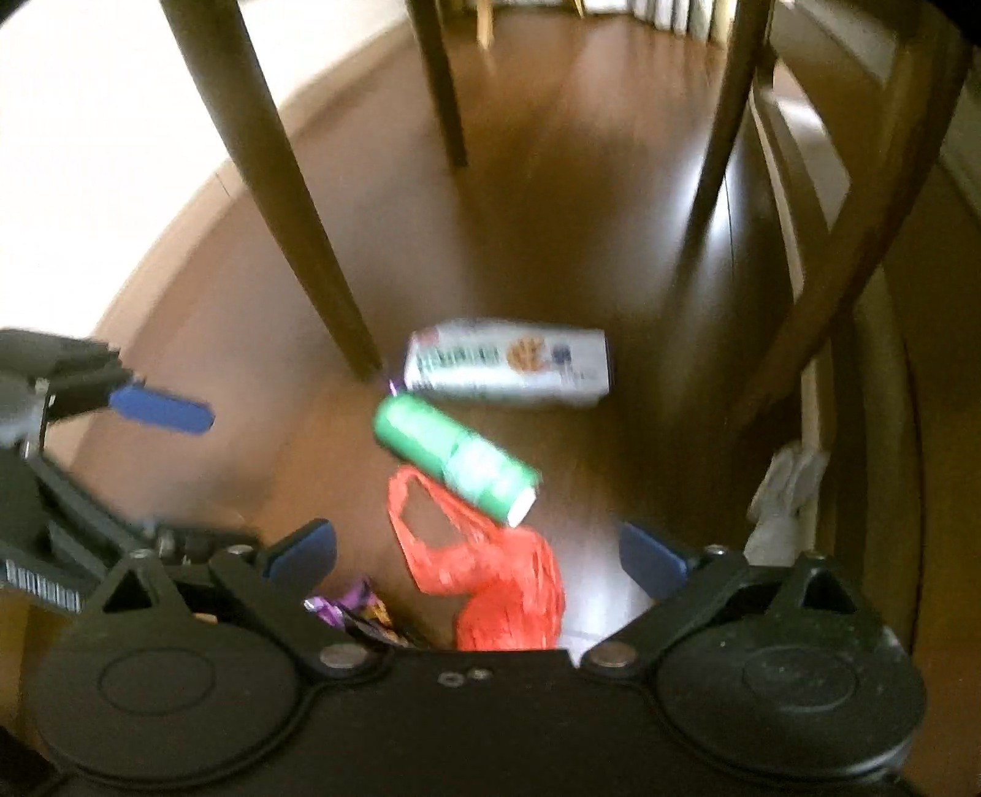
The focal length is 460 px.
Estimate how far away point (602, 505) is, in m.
0.379
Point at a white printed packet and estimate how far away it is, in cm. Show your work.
Pixel: (482, 358)
Edges: (407, 354), (609, 366)
Apparent span = √((609 − 407)² + (366 − 354)²) = 202 px
Real span ≈ 17.7 cm
Distance = focal length × real span / apparent span = 460 × 17.7 / 202 = 40.3 cm
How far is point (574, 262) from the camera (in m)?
0.497
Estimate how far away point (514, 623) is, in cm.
30.7
